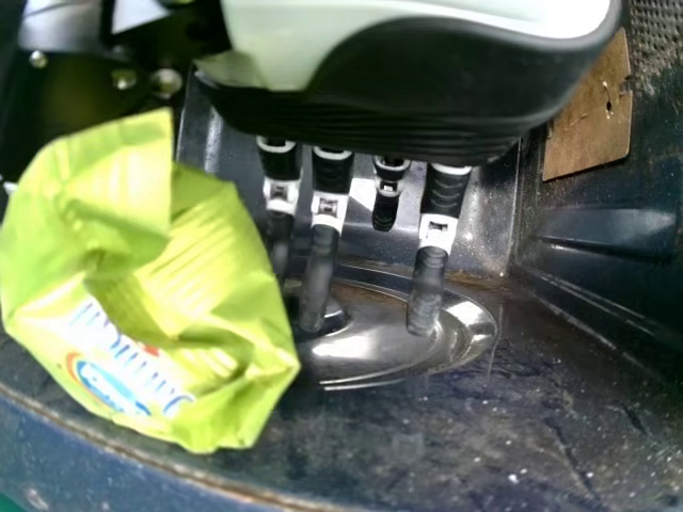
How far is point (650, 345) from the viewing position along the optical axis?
102mm

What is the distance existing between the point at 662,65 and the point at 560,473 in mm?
127

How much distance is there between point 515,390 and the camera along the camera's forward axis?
97 millimetres

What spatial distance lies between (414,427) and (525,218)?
221mm

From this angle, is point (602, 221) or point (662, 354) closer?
point (662, 354)

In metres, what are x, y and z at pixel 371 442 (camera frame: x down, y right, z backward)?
(0.036, 0.000, -0.069)

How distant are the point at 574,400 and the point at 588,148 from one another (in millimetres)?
125

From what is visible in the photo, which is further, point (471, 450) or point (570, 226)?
point (570, 226)

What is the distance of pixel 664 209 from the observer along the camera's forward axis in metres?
0.106

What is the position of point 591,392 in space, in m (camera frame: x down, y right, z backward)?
(0.039, 0.061, -0.096)

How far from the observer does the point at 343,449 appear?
0.066 meters

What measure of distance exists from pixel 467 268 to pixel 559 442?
9.56 inches

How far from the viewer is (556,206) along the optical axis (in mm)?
209

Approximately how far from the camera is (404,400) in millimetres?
88

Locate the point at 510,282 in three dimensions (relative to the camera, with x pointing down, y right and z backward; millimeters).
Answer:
(23, 99, -272)

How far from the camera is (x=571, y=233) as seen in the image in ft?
0.602

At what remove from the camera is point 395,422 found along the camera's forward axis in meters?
0.077

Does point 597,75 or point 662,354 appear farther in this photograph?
point 597,75

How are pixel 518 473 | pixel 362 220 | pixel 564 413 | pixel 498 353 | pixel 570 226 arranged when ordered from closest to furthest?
1. pixel 518 473
2. pixel 564 413
3. pixel 498 353
4. pixel 570 226
5. pixel 362 220

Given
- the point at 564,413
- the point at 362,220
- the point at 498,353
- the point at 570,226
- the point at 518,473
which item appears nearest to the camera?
the point at 518,473

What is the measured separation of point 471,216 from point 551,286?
0.410ft

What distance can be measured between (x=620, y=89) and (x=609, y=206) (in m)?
0.048

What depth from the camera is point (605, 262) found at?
14.4 centimetres
